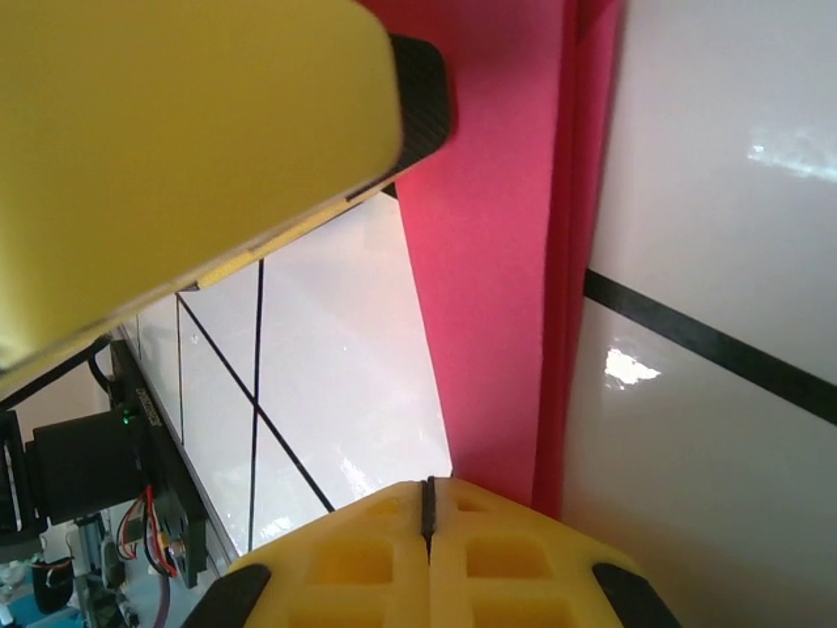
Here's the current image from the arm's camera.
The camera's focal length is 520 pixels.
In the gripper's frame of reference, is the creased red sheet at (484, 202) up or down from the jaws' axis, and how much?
up by 5.2 centimeters
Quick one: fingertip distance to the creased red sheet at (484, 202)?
~5.5 centimeters
